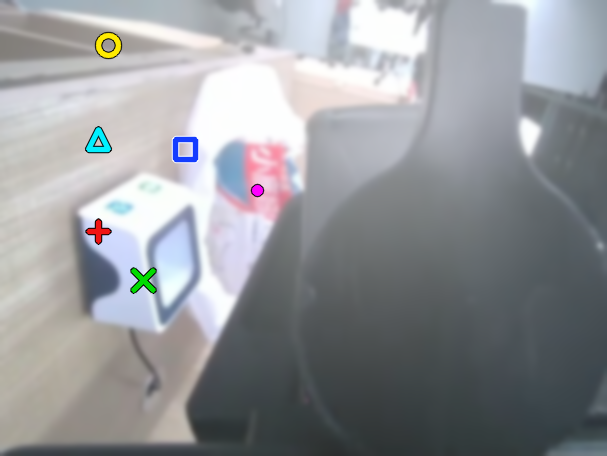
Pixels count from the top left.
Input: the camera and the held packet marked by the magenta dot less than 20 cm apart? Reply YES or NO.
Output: NO
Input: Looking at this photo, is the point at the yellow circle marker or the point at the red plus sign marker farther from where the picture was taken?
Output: The point at the yellow circle marker lies farther out.
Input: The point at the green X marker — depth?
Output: Roughly 35.0 cm.
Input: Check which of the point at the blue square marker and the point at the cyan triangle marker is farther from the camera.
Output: The point at the blue square marker is more distant.
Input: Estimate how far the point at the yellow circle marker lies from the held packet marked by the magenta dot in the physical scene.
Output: Looks like 61.2 cm.
